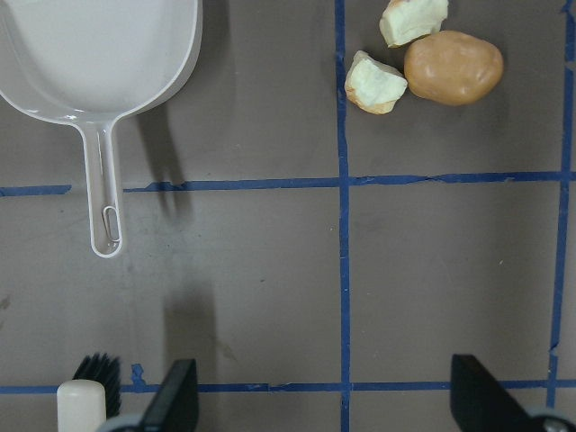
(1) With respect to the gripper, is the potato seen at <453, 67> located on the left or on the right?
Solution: Right
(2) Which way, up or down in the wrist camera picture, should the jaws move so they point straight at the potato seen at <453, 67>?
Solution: Up
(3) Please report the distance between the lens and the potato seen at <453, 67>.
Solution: ~39.8 cm
